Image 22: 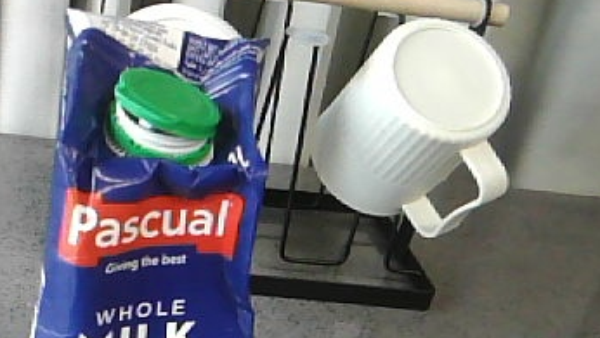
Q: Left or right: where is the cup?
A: right
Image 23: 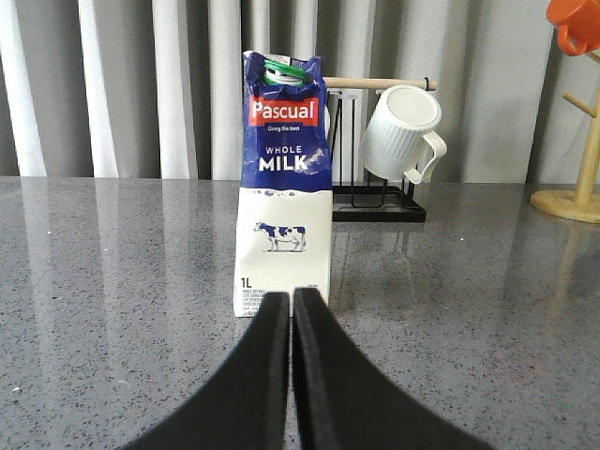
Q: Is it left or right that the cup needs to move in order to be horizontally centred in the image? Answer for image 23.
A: left
